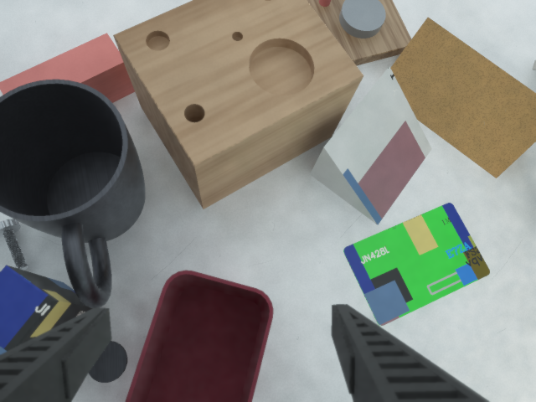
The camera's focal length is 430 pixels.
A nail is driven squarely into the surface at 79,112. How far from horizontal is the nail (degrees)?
2
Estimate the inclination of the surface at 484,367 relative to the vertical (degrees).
90
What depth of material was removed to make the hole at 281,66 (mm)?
7
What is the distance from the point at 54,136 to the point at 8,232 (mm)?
64
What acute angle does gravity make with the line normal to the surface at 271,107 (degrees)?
0
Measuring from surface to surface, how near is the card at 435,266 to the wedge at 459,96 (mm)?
38
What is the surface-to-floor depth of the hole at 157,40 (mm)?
4
